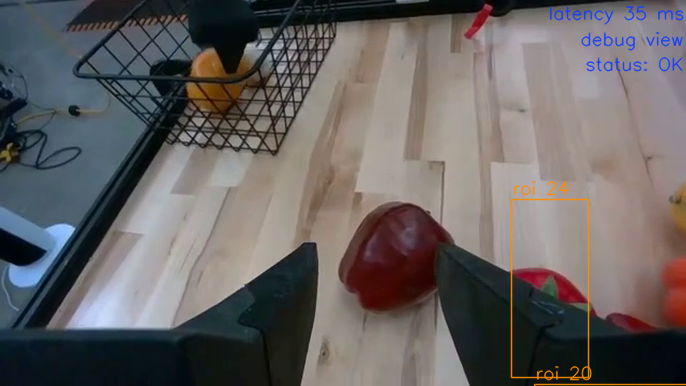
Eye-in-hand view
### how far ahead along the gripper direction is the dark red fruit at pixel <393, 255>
around 0.109 metres

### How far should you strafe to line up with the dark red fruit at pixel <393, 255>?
right by 0.022 metres

